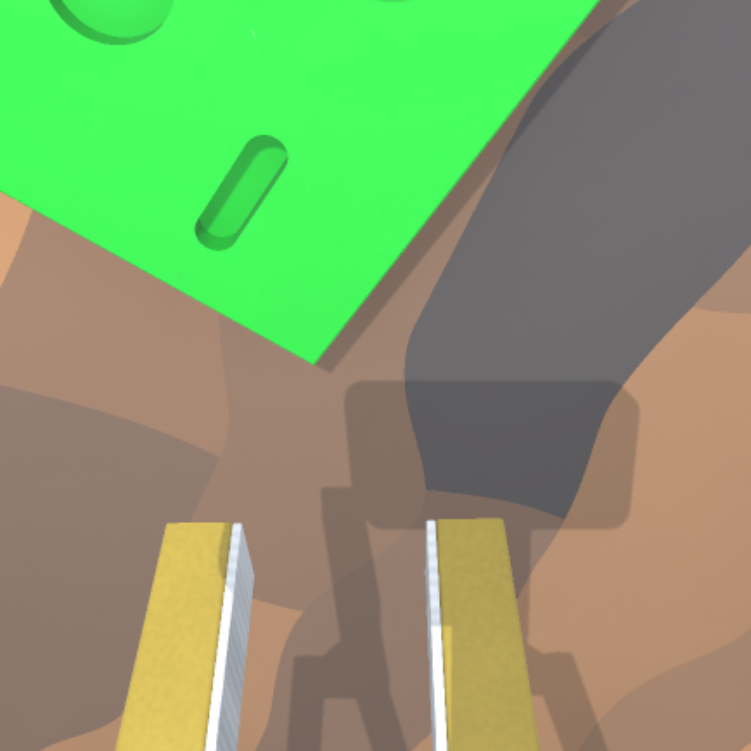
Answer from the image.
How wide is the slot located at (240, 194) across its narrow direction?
~0.3 inches
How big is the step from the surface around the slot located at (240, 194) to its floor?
~0.2 inches
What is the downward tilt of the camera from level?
~55°
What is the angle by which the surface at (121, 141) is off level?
~0°
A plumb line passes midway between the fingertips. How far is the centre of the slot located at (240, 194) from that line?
~1.0 inches
